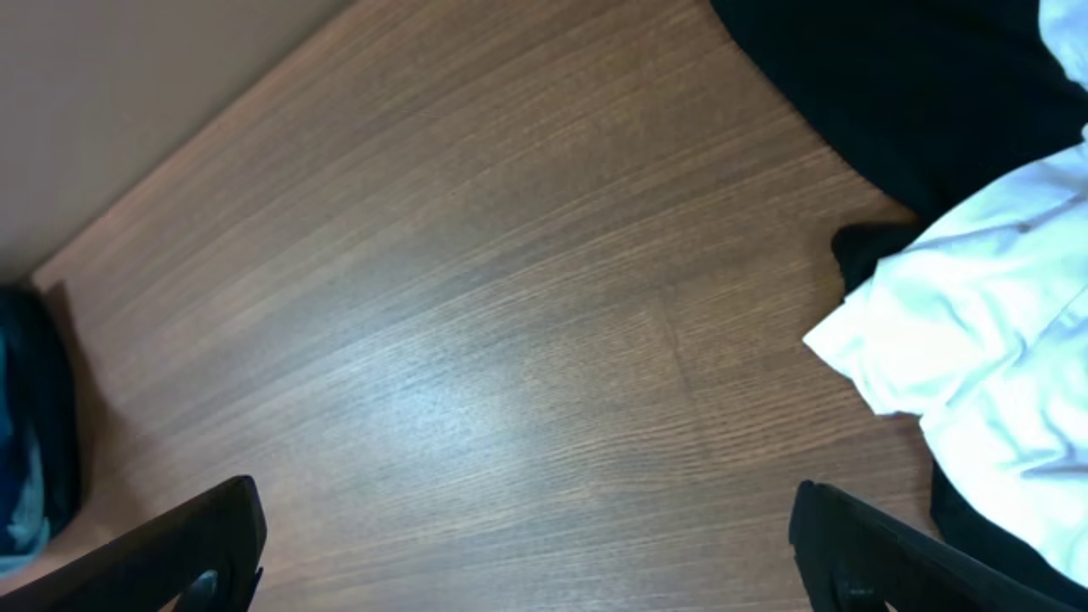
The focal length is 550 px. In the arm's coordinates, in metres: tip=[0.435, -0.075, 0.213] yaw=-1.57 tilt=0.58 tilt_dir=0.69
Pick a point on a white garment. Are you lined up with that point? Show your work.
White garment: pixel (954, 339)
Going straight down, the gripper lands at: (698, 371)
Error right in the picture ≈ 0.109 m
Error up in the picture ≈ 0.022 m
Picture right, in the arm's axes = (cos(yaw), sin(yaw)) = (cos(-1.57), sin(-1.57)) = (0.001, -1.000)
Picture up, in the arm's axes = (-sin(yaw), cos(yaw)) = (1.000, 0.001)
Move = error right · picture right + error up · picture up = 0.109 · (0.001, -1.000) + 0.022 · (1.000, 0.001) = (0.022, -0.109) m
New position = tip + move = (0.435, -0.075) + (0.022, -0.109) = (0.457, -0.184) m
Length of the move = √(0.022² + (-0.109)²) = 0.111 m
Lined up (within 0.02 m)? 0.111 ≥ 0.02, so no
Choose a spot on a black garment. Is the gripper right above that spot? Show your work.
Black garment: pixel (927, 84)
Going straight down, the gripper lands at: (698, 371)
Error right in the picture ≈ 0.102 m
Error up in the picture ≈ 0.136 m
Picture right, in the arm's axes = (cos(yaw), sin(yaw)) = (cos(-1.57), sin(-1.57)) = (0.001, -1.000)
Picture up, in the arm's axes = (-sin(yaw), cos(yaw)) = (1.000, 0.001)
Move = error right · picture right + error up · picture up = 0.102 · (0.001, -1.000) + 0.136 · (1.000, 0.001) = (0.136, -0.102) m
New position = tip + move = (0.435, -0.075) + (0.136, -0.102) = (0.571, -0.177) m
Length of the move = √(0.136² + (-0.102)²) = 0.170 m
Lined up (within 0.02 m)? 0.170 ≥ 0.02, so no
